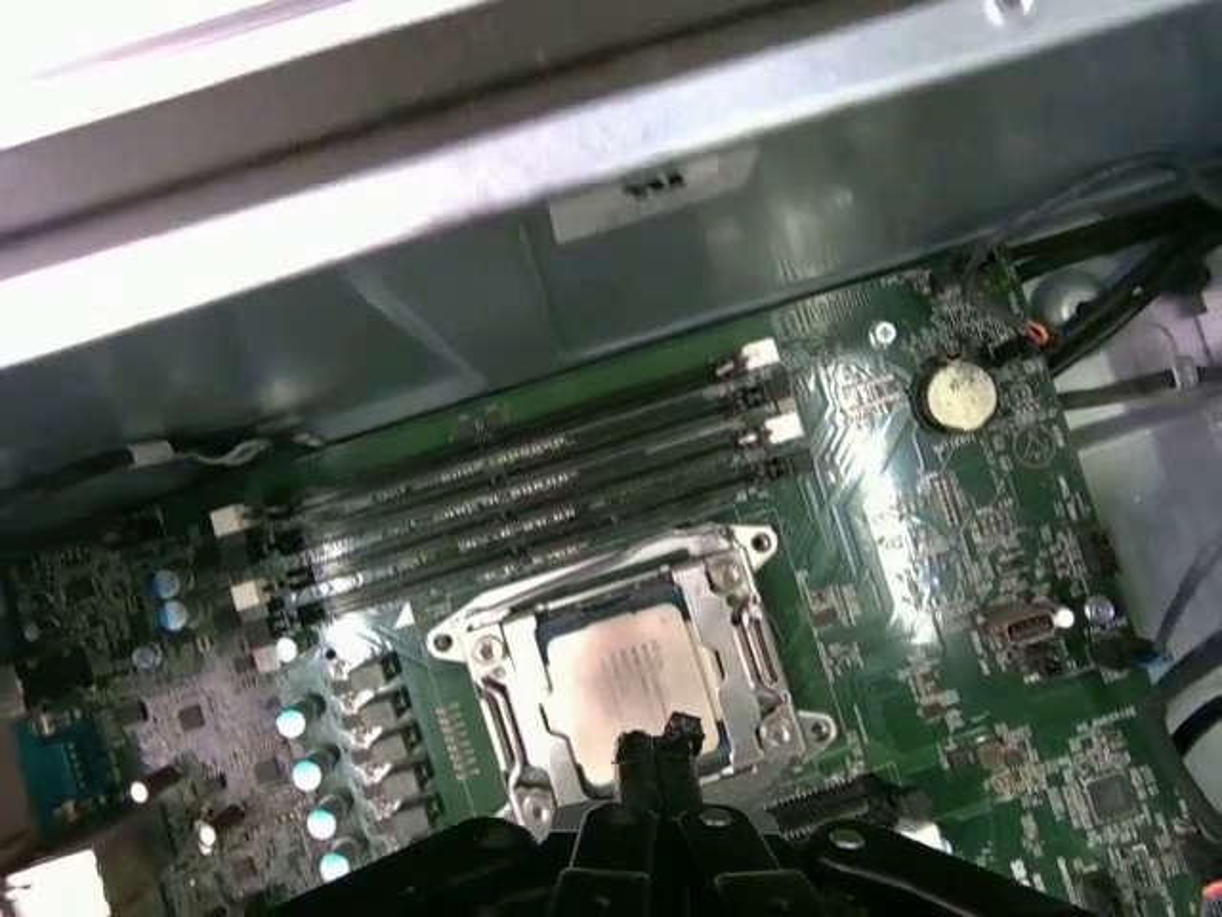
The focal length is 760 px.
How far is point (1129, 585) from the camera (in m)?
0.231
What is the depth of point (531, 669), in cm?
21.0
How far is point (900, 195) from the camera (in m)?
0.152
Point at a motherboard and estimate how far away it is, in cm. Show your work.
Pixel: (799, 526)
Opposite edges: (160, 834), (1116, 572)
Apparent span = √((1116 − 160)² + (834 − 572)²) = 991 px
Actual span ≈ 28.3 cm
Distance = focal length × actual span ÷ apparent span = 760 × 28.3 ÷ 991 = 21.7 cm
